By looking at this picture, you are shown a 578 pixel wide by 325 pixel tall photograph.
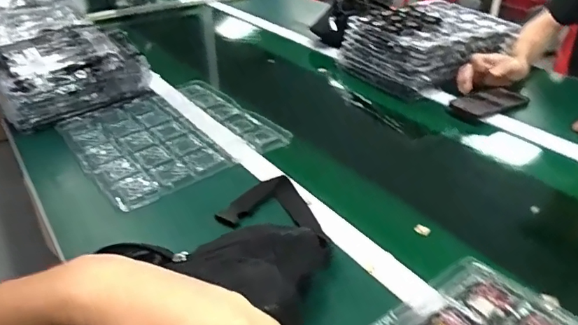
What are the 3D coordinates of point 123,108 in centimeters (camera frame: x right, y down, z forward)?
(-32.4, -10.6, 96.9)

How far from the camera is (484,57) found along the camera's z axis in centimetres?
96.5

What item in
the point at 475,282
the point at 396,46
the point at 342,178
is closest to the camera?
the point at 475,282

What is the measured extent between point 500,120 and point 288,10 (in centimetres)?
110.3

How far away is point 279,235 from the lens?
0.54m

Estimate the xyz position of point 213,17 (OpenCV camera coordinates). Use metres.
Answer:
(-0.245, -0.469, 1.598)

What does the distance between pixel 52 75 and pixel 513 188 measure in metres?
1.05

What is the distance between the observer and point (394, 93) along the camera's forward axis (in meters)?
1.05

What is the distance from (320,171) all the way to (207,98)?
0.30 meters

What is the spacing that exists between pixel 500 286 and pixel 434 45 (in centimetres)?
69.4

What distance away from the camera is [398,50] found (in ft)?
3.29

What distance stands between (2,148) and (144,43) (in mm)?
1129

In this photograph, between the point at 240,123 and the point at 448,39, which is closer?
the point at 240,123

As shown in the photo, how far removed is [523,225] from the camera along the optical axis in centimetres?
125.3

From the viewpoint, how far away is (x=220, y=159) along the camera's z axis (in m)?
0.81

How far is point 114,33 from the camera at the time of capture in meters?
1.04

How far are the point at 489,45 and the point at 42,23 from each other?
1010mm

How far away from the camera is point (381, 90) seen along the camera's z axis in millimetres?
1065

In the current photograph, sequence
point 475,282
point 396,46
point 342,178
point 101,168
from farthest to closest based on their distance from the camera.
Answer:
point 396,46, point 342,178, point 101,168, point 475,282

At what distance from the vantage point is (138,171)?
2.525 ft

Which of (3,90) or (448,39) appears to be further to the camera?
(448,39)

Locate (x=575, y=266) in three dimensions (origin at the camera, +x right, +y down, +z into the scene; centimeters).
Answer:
(71.1, 25.8, 122.6)
